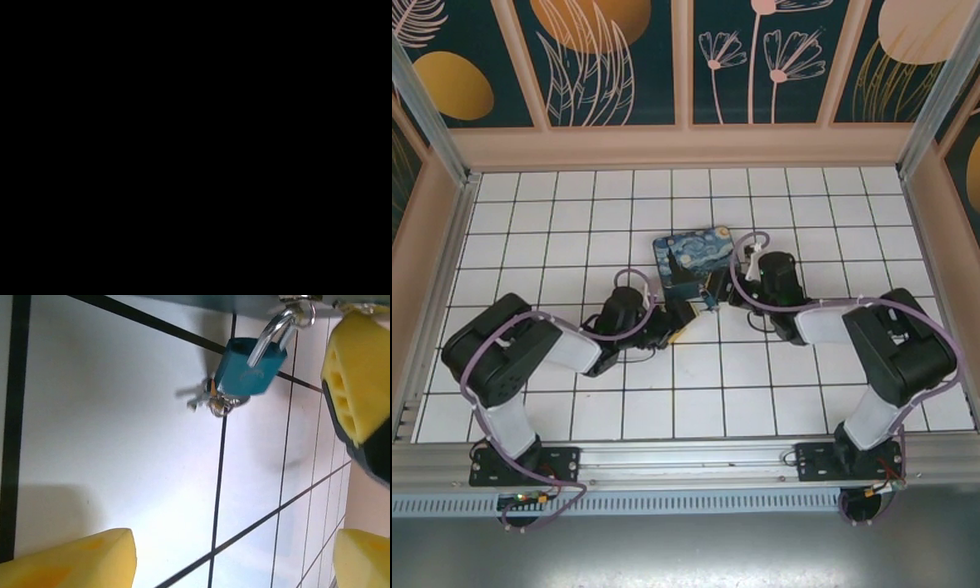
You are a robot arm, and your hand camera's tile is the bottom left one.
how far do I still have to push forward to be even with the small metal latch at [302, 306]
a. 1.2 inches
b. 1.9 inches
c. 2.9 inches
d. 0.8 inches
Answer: b.
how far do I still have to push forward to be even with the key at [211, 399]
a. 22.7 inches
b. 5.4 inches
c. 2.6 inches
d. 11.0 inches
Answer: c.
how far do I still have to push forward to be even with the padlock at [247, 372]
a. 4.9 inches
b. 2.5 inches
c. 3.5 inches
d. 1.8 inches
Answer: b.
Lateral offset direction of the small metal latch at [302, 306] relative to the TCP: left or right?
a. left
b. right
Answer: b.
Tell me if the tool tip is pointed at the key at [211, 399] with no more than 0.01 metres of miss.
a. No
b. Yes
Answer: a.
